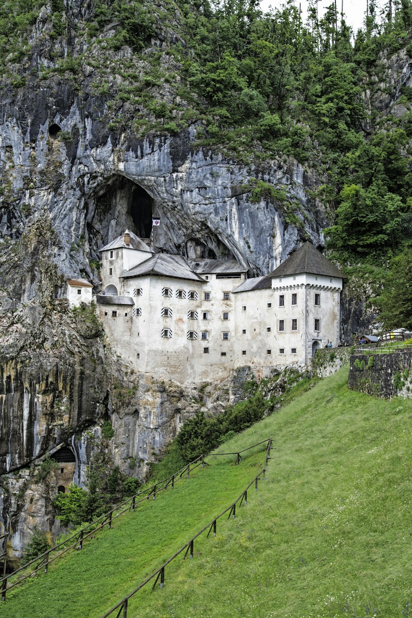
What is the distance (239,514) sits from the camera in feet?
77.8

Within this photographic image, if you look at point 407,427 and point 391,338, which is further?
point 391,338

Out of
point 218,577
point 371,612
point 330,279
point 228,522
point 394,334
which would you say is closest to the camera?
point 371,612

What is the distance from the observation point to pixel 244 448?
37.7 metres

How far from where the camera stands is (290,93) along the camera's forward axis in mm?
69562

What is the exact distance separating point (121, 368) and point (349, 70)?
45551 mm

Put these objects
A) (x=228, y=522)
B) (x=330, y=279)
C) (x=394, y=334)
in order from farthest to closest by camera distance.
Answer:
(x=330, y=279)
(x=394, y=334)
(x=228, y=522)

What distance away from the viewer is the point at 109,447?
5684 centimetres

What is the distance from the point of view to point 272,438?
116 ft

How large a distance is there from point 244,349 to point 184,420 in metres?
8.81

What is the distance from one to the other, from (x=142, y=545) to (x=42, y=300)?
121 ft

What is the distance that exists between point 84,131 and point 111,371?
2567cm

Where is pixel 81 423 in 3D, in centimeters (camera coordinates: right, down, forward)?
(-1169, 1076, 5709)

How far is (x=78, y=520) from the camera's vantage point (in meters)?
49.4

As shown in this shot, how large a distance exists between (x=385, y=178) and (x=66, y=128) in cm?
3347

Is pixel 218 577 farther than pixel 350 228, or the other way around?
pixel 350 228

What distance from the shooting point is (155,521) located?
96.6ft

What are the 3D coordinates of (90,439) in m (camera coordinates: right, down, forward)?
(-10.87, 12.26, 56.84)

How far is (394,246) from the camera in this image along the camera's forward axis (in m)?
56.7

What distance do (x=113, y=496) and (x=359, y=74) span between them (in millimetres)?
56526

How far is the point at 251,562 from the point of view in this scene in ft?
65.0

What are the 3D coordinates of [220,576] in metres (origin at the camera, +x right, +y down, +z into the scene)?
(0.47, 8.64, 19.59)
